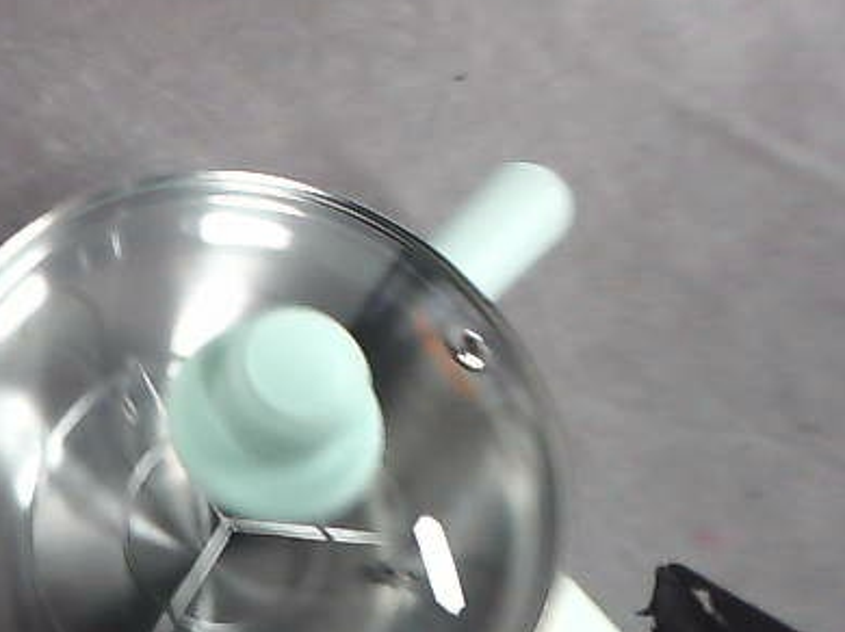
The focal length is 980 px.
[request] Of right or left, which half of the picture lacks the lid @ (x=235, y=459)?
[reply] Right
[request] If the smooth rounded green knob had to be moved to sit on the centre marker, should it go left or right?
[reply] Right
